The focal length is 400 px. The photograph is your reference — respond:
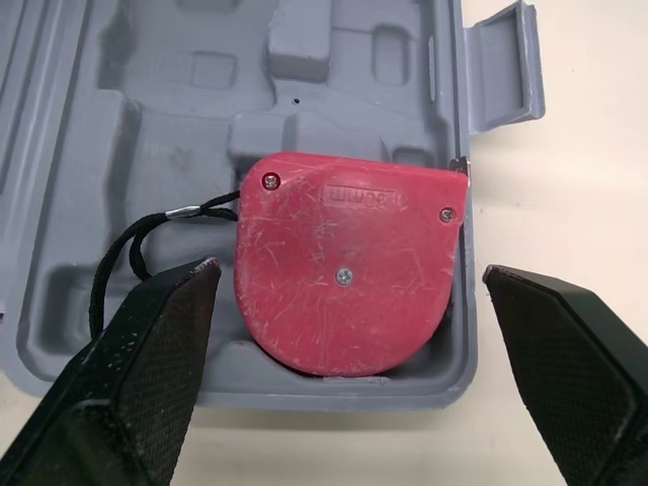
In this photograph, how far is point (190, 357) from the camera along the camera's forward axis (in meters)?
0.08

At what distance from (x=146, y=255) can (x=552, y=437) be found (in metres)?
0.11

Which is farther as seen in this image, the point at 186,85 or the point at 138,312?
the point at 186,85

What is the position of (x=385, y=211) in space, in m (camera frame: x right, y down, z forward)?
(0.015, -0.009, 0.101)

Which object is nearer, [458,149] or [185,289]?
[185,289]

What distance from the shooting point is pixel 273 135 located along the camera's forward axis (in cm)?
12.0

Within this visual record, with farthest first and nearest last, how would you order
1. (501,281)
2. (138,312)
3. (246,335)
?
(246,335)
(501,281)
(138,312)

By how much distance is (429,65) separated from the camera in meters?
0.13

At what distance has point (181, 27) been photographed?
135 millimetres

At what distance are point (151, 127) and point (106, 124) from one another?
0.58 inches

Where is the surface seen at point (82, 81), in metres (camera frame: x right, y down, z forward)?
(-0.069, -0.047, 0.111)

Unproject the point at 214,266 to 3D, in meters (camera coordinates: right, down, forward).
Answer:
(-0.027, 0.005, 0.098)

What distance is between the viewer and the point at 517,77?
11.5cm

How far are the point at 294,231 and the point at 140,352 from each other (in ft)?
0.16

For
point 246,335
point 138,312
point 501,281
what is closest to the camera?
point 138,312

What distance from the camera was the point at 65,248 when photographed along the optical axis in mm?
100

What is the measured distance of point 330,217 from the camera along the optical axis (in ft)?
0.33

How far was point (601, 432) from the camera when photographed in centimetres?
6.1

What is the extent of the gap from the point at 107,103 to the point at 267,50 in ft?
0.17

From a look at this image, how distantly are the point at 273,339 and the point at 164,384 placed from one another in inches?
1.44

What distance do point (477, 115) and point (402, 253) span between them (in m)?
0.05

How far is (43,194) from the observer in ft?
0.33

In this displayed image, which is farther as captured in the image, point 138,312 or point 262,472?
point 262,472
